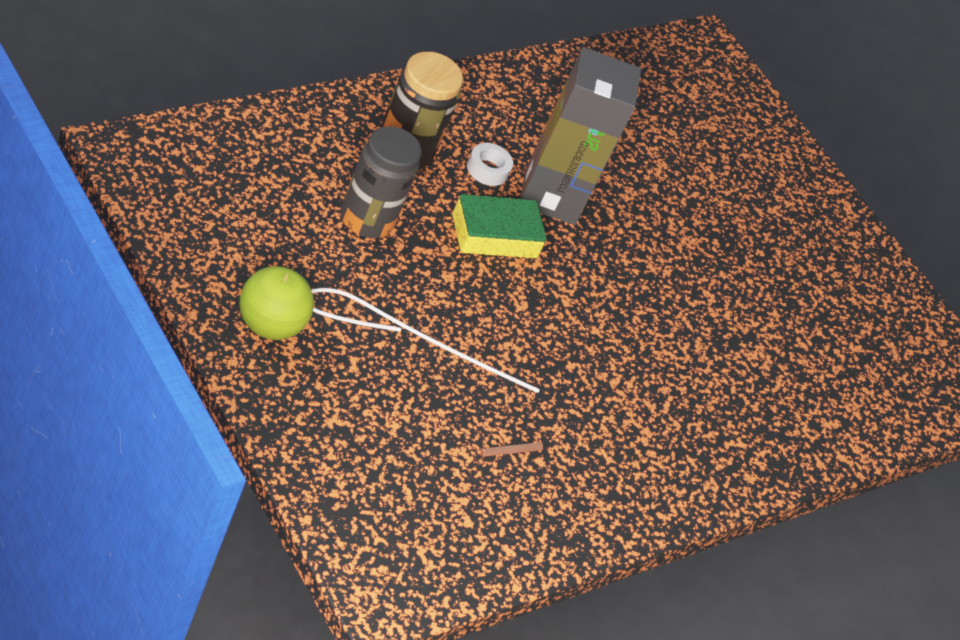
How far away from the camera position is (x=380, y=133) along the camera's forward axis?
7.410 feet

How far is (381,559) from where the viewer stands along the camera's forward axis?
80.53 inches

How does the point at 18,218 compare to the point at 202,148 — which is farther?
the point at 202,148

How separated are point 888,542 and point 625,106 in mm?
1103

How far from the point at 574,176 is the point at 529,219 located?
0.074 meters

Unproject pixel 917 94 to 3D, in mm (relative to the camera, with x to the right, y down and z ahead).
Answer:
(822, -424, 3891)

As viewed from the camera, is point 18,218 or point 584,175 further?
point 584,175

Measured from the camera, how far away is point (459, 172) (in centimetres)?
244.1

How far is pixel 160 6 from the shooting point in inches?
133.68

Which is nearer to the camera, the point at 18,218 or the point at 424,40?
the point at 18,218

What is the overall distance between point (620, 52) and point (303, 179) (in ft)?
1.767

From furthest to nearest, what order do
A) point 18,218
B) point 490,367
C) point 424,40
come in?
point 424,40
point 490,367
point 18,218

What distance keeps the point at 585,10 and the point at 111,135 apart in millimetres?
1597

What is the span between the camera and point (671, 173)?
2559 millimetres

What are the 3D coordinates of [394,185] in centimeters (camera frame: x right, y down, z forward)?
(-9.3, -14.7, 225.7)

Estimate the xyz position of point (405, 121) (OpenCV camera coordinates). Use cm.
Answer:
(-8.5, -22.6, 236.0)

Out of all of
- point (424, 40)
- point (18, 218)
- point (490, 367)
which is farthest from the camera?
point (424, 40)

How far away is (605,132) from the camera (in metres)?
2.335

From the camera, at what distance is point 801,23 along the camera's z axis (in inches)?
154.41

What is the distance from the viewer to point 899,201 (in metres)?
3.667

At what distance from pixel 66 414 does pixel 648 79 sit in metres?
1.140

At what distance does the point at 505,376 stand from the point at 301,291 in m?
0.253

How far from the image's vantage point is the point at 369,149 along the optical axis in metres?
2.247
